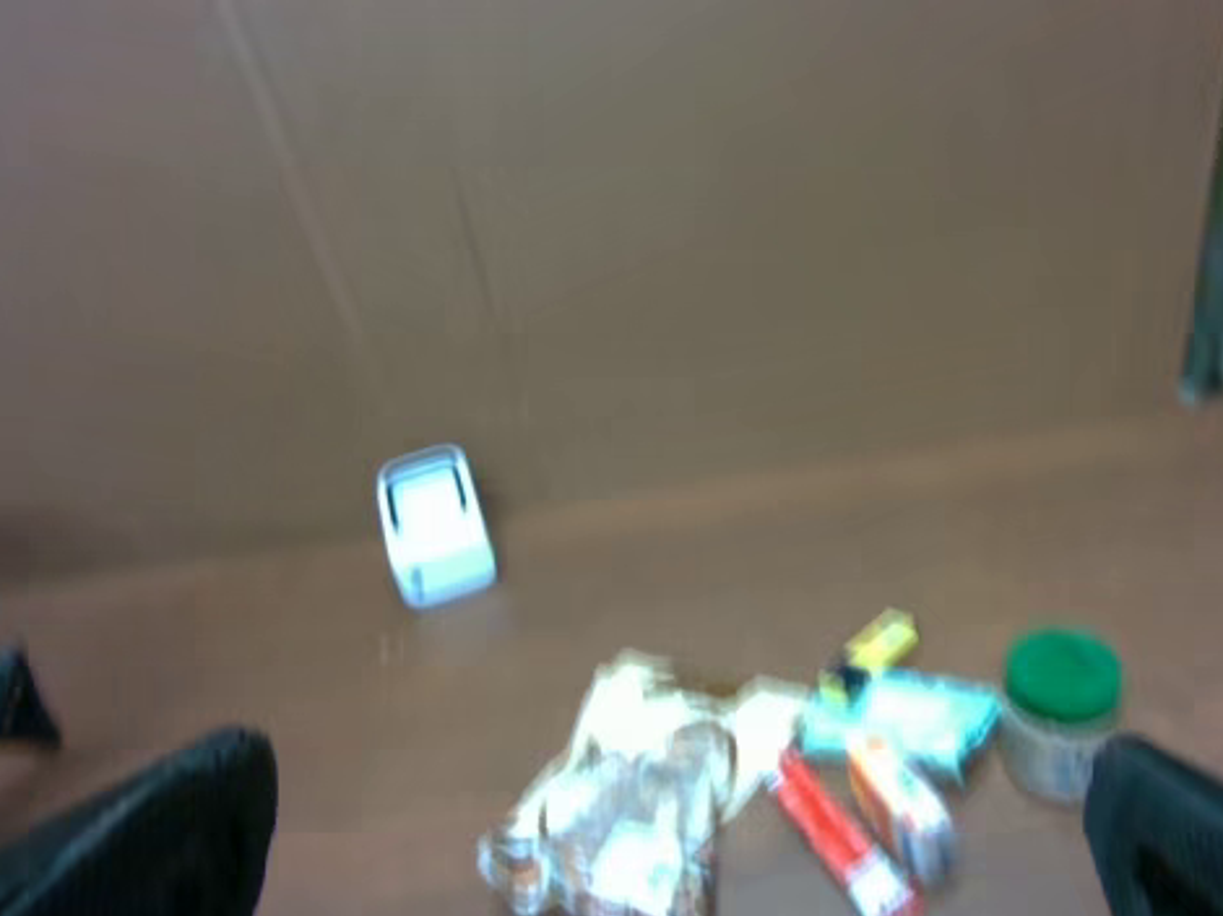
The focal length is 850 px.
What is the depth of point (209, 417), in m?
0.865
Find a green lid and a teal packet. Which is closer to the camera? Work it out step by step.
Green lid: at (1062, 662), depth ~ 49.8 cm
Teal packet: at (935, 714), depth ~ 55.8 cm
Depths: 49.8 < 55.8
Answer: green lid
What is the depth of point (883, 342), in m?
0.816
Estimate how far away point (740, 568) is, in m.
0.762
